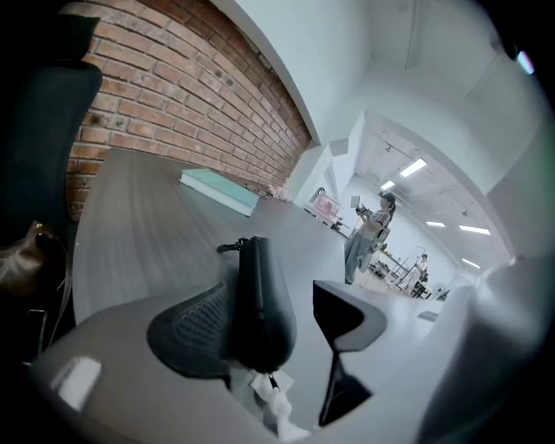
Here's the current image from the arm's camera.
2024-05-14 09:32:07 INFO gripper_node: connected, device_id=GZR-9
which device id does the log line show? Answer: GZR-9
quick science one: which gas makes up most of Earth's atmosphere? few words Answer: Nitrogen gas
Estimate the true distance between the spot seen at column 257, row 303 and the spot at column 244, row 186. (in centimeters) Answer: Roughly 64.1 centimetres
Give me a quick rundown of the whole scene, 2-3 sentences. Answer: A wrist or hand-held camera looks along a grey tabletop, with a dark object near the gripper and a flat, pale green box-like item farther back. A brick wall runs along the left side. On the right is a bright white room with ceiling lights and people in the background.
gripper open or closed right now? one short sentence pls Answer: The gripper looks open, with a gap between its two dark fingers.
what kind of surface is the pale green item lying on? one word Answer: Table
